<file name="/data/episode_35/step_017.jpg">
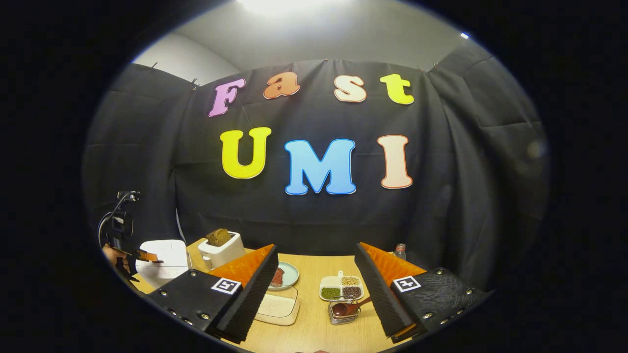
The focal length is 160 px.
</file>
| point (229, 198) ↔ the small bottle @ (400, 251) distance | 86.8 cm. |
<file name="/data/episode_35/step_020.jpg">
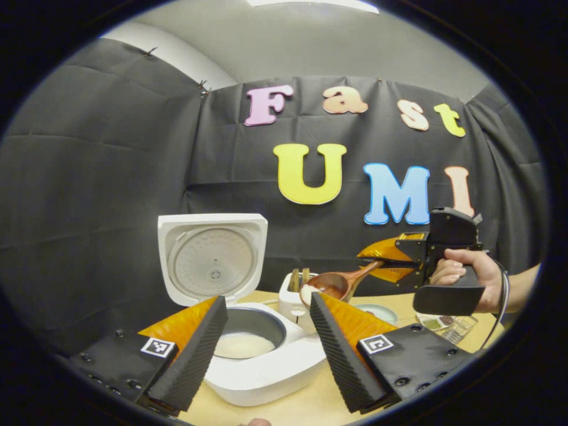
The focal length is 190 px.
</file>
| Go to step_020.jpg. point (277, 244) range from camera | 91.8 cm. |
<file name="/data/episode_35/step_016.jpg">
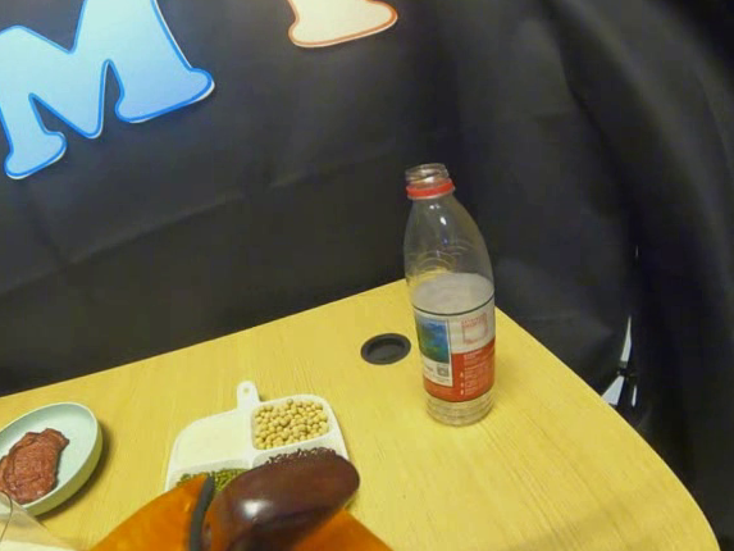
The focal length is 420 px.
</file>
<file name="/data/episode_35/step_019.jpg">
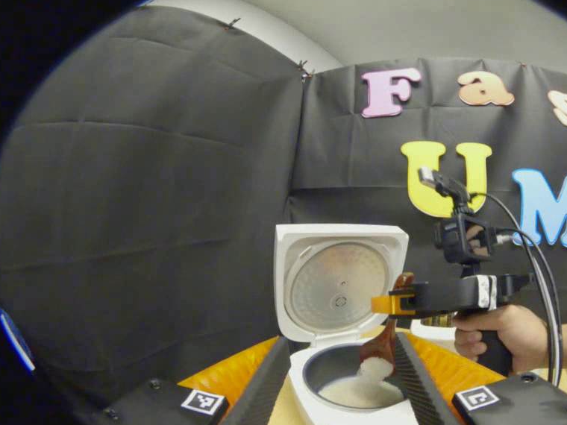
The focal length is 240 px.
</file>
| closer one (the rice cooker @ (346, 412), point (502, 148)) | The rice cooker @ (346, 412). |
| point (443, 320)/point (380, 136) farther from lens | Point (380, 136). |
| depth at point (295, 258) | 36.8 cm. |
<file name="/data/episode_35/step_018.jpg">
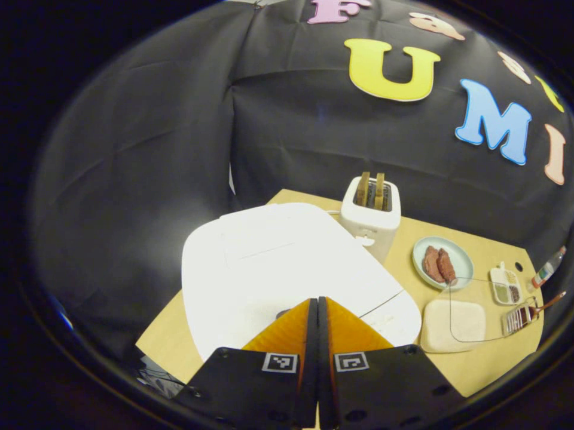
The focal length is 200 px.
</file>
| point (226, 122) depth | 76.6 cm. |
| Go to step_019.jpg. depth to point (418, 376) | 7.0 cm. |
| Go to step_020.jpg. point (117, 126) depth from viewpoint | 50.8 cm. |
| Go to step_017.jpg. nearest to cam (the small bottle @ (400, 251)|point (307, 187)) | The small bottle @ (400, 251). |
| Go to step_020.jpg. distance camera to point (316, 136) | 89.9 cm. |
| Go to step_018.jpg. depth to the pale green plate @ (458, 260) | 40.9 cm. |
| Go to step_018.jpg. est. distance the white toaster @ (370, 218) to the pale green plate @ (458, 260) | 39.7 cm. |
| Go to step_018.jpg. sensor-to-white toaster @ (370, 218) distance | 37.6 cm. |
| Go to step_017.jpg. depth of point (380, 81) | 75.3 cm. |
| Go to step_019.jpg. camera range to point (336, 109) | 109.2 cm. |
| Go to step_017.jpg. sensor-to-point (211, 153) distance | 77.9 cm. |
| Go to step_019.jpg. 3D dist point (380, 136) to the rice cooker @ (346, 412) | 106.1 cm. |
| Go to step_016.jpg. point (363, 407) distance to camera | 35.6 cm. |
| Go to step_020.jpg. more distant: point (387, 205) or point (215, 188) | Point (215, 188). |
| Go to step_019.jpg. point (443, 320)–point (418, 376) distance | 53.4 cm. |
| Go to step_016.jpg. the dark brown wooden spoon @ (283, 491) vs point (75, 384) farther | Point (75, 384). |
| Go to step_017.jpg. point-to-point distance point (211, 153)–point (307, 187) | 62.3 cm. |
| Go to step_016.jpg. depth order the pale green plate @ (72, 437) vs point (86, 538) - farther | The pale green plate @ (72, 437). |
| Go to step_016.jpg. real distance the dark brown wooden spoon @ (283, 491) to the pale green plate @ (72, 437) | 45.6 cm. |
